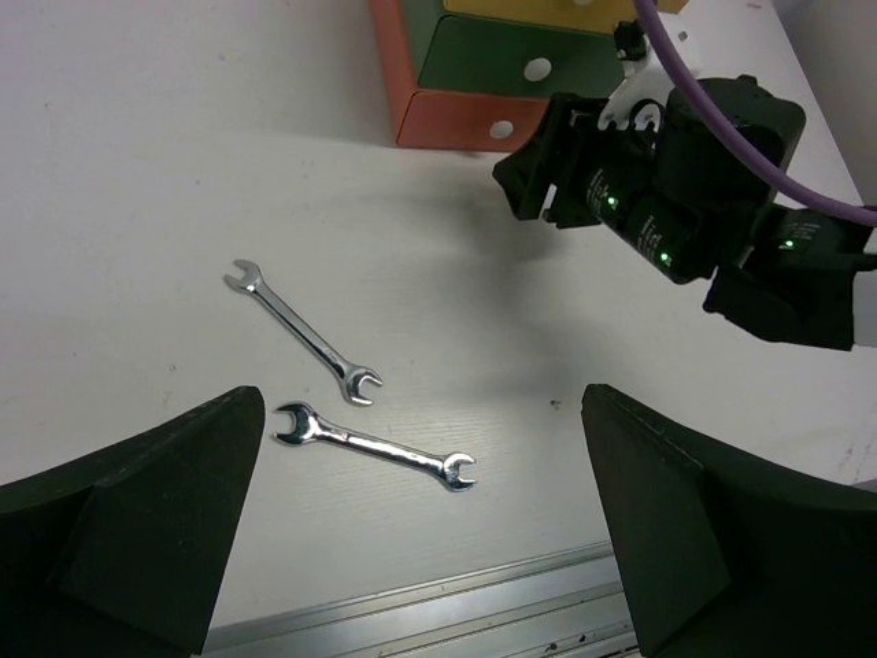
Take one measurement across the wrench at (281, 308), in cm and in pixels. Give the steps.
Real span ≈ 13.5 cm
Endpoints: (234, 263), (360, 385)
Span in the image = √((360 - 234)² + (385 - 263)²) = 175 px
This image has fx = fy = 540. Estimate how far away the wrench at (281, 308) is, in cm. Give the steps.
Depth = focal length · real span / span in the image = 540 · 13.5 / 175 = 41.7 cm
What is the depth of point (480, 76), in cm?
43.1
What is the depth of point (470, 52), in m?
0.407
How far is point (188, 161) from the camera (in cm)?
42.8
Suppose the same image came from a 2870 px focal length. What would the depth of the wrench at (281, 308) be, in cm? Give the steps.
Depth = focal length · real span / span in the image = 2870 · 13.5 / 175 = 221.4 cm
